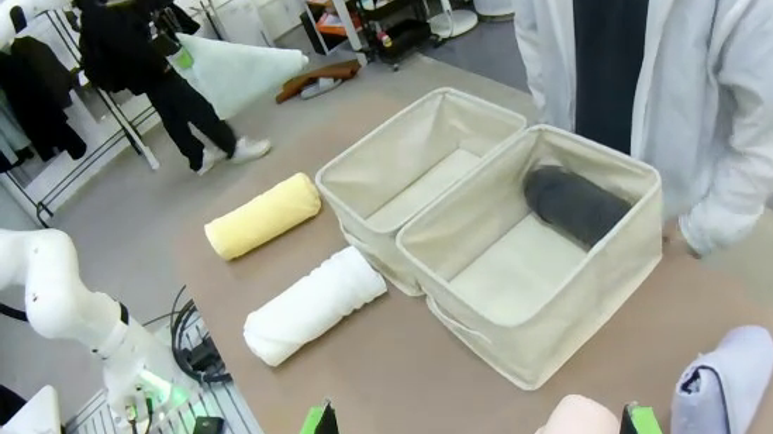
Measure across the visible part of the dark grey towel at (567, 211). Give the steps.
True size ≈ 8.2 cm
Opposite edges: (557, 229), (585, 179)
Apparent size = sqrt((585 - 557)^2 + (229 - 179)^2) = 57 px
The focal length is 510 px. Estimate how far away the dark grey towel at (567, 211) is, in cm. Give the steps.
Distance from the camera = focal length * true size / apparent size = 510 * 8.2 / 57 = 73.4 cm
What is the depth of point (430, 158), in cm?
89.1
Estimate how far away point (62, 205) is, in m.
3.44
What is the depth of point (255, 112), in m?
3.29
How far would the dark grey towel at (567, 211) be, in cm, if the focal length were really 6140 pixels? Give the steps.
Distance from the camera = focal length * true size / apparent size = 6140 * 8.2 / 57 = 883.3 cm
